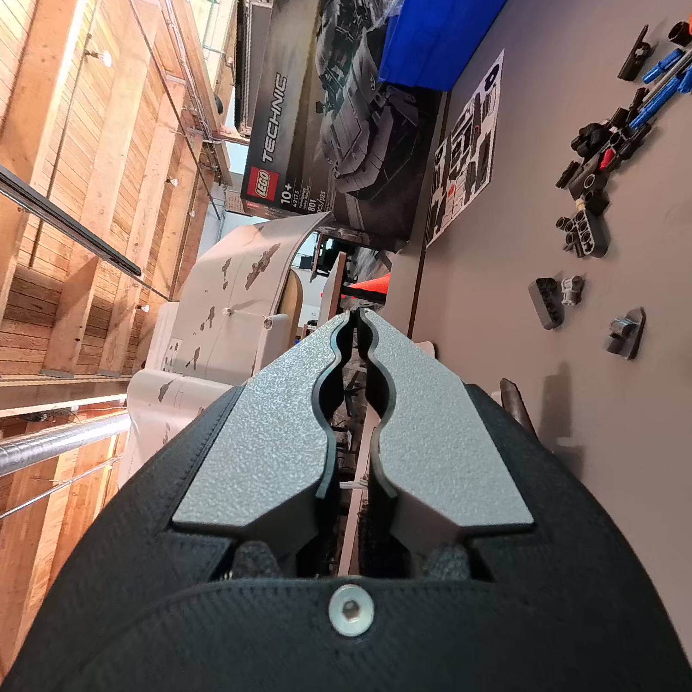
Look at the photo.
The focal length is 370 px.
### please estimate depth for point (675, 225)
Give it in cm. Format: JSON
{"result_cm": 15.9}

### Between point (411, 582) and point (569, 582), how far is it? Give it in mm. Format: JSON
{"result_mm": 25}

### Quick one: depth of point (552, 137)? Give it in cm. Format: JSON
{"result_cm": 26.0}

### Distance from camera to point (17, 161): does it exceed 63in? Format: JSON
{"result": true}

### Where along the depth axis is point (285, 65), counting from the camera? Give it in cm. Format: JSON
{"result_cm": 52.9}

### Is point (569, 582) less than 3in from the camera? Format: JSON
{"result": true}

